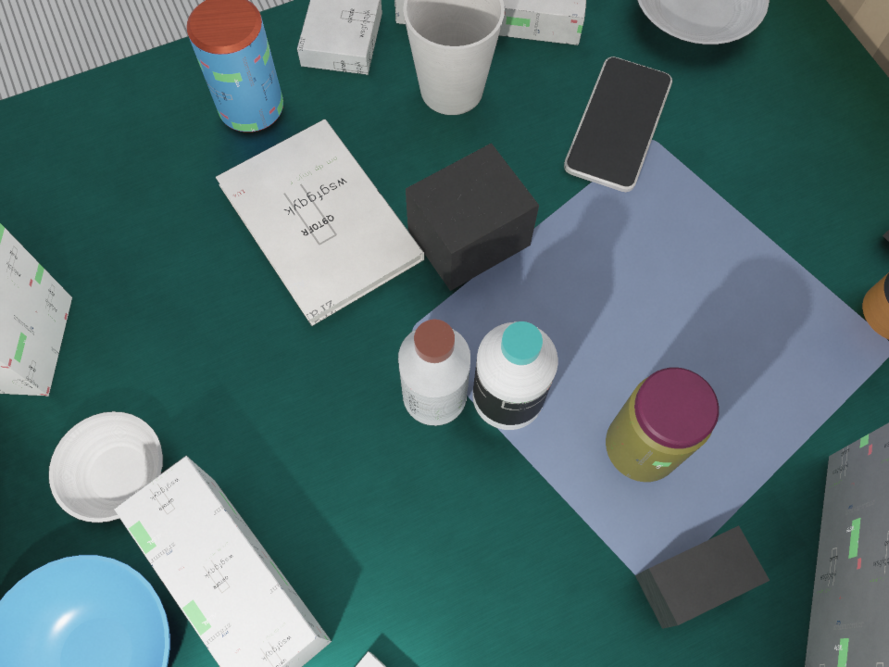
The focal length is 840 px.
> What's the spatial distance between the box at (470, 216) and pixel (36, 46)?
about 1478 mm
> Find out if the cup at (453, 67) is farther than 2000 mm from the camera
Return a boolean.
false
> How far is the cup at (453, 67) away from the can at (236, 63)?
about 194 mm
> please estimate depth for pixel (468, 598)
about 673 mm
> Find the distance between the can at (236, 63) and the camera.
about 744 mm
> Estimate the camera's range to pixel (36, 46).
about 1783 mm
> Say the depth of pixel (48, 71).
about 1759 mm
